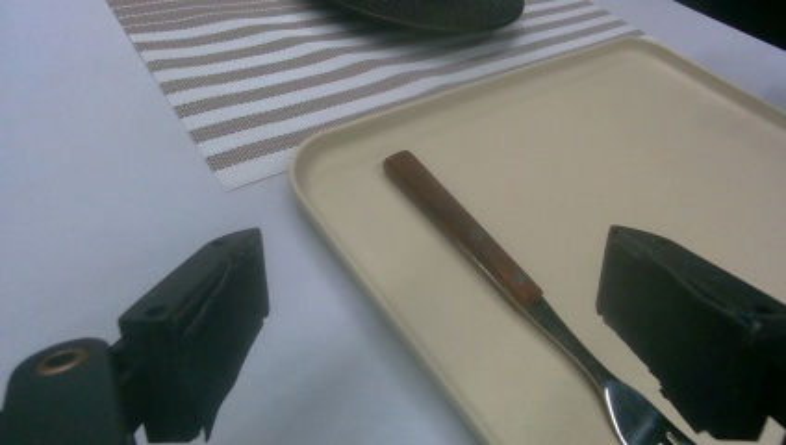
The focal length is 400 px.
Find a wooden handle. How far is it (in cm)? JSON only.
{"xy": [408, 171], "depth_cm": 20.4}
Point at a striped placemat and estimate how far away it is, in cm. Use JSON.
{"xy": [271, 69], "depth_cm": 25.9}
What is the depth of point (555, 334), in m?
0.167
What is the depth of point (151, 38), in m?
0.258
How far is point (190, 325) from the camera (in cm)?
6.4
